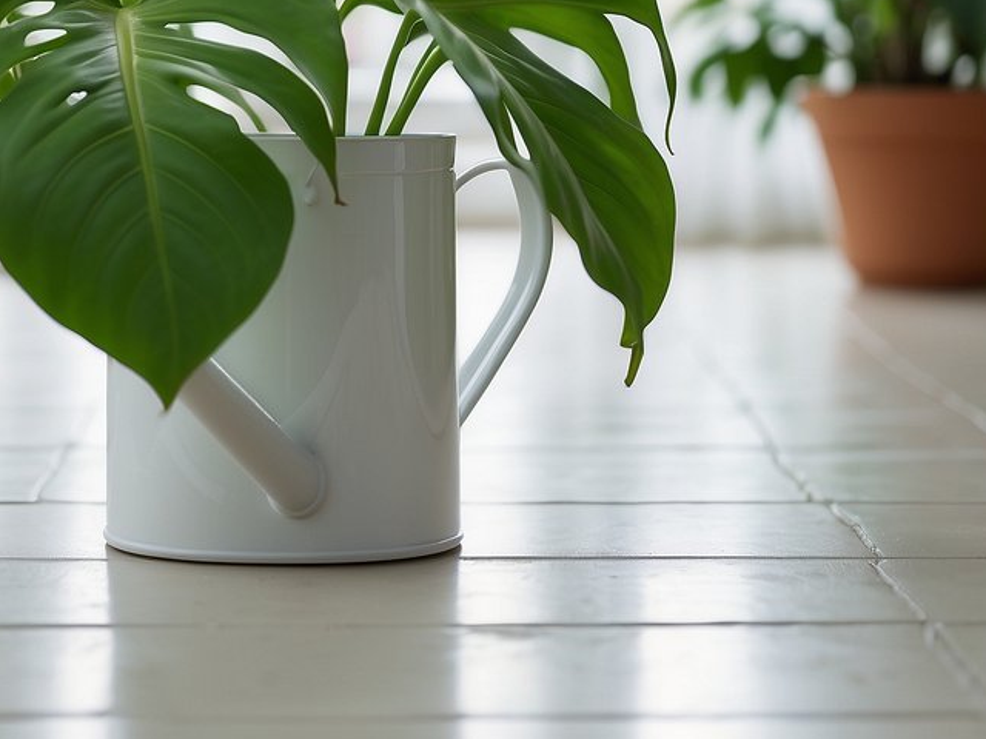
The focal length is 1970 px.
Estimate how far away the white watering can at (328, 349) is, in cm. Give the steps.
Endpoints: (106, 363), (503, 363)
True size ≈ 25.1 cm
Apparent size = 503 - 106 = 397 px
Distance = focal length * true size / apparent size = 1970 * 25.1 / 397 = 124.6 cm
